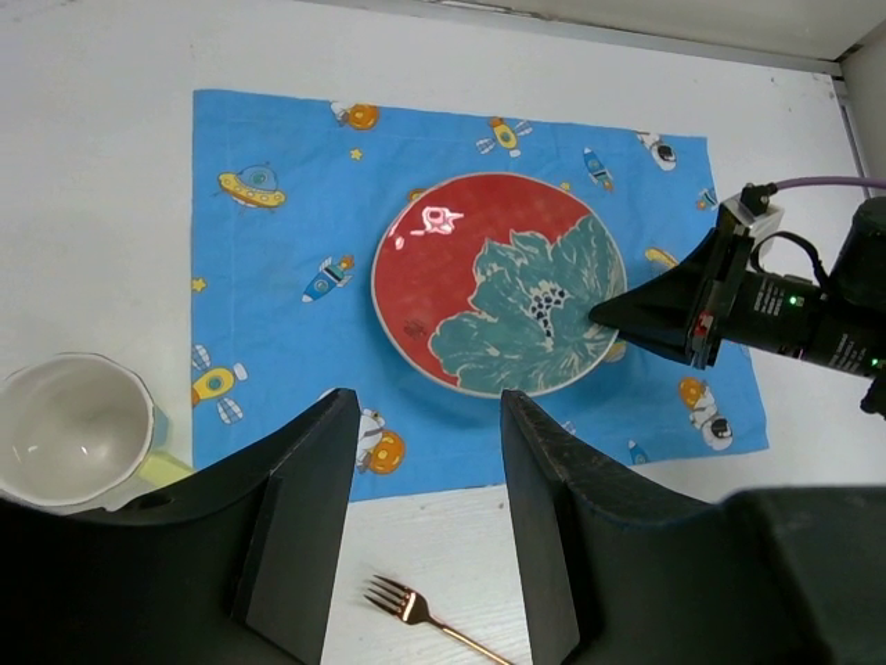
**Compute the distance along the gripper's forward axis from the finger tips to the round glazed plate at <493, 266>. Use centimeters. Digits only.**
27.0

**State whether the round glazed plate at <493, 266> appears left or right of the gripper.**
right

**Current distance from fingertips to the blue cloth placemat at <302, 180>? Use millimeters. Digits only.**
380

